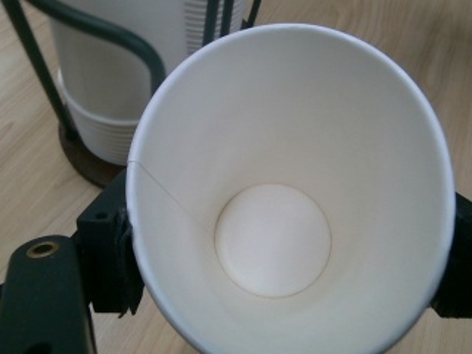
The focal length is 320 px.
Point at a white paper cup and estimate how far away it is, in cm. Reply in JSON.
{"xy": [292, 192], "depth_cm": 13.5}
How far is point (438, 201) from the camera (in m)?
0.070
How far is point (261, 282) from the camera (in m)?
0.120
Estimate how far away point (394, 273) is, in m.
0.074
